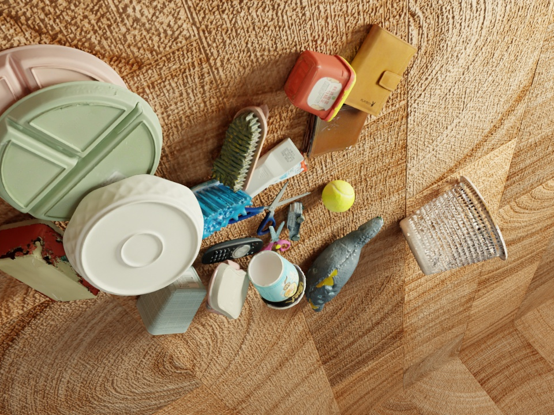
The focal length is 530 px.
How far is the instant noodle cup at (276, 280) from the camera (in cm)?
111.5
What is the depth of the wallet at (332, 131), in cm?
94.0
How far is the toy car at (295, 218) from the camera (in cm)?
108.1
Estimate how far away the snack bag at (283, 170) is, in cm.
95.8
